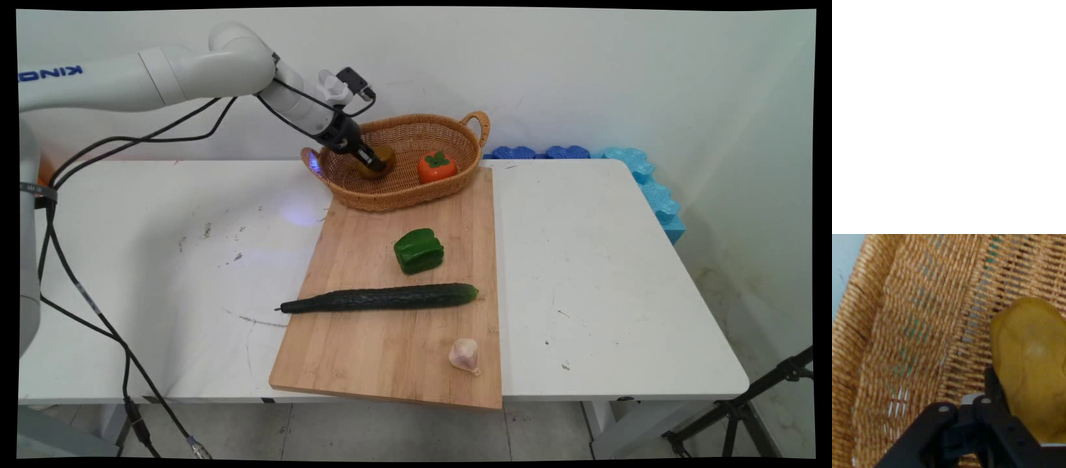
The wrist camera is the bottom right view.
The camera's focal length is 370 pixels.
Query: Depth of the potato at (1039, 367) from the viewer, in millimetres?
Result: 166
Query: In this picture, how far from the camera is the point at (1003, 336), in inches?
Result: 6.9
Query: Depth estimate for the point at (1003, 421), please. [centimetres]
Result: 12.4
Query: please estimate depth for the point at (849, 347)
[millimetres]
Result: 198
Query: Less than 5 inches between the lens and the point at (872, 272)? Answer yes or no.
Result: No.
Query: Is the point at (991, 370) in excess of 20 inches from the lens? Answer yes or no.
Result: No.
